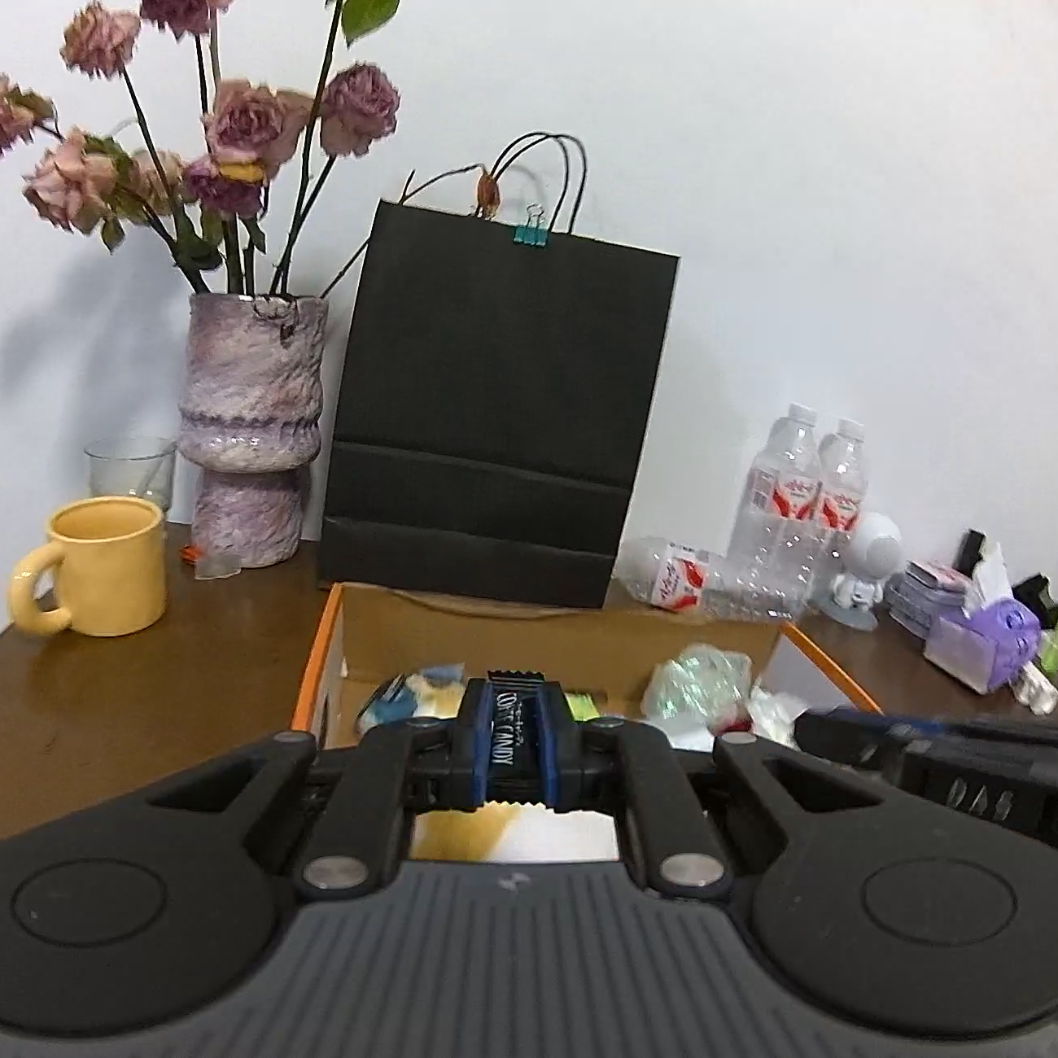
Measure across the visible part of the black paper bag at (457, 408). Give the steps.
True size ≈ 25.2 cm
Endpoints: (341, 388), (642, 442)
Apparent size = √((642 − 341)² + (442 − 388)²) = 306 px
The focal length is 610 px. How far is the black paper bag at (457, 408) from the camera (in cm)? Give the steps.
Depth = focal length × true size / apparent size = 610 × 25.2 / 306 = 50.2 cm
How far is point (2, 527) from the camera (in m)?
0.581
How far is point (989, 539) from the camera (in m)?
0.721
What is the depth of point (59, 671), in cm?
32.1
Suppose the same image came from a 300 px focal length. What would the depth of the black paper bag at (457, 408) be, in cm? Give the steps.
Depth = focal length × true size / apparent size = 300 × 25.2 / 306 = 24.7 cm
